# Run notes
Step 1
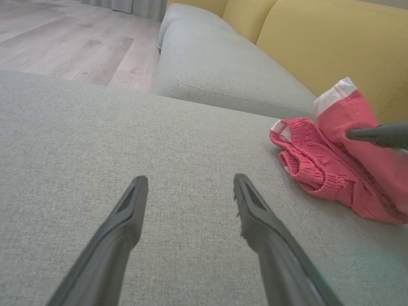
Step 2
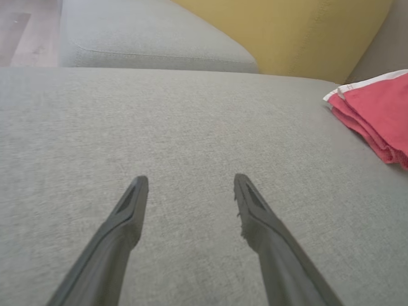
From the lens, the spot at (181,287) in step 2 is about 12.3 centimetres away.
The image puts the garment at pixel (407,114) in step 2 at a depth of 29.4 centimetres.
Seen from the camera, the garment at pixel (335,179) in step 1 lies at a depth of 25.8 centimetres.
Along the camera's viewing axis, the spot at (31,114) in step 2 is 19.6 centimetres out.
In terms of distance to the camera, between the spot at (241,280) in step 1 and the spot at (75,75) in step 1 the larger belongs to the spot at (75,75) in step 1.
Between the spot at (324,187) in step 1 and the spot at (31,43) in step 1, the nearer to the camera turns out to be the spot at (324,187) in step 1.
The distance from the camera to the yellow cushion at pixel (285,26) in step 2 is 68.9 centimetres.
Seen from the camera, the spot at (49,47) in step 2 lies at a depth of 126.2 centimetres.
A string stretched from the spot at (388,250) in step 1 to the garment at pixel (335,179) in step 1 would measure 9.8 centimetres.
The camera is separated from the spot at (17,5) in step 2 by 180.4 centimetres.
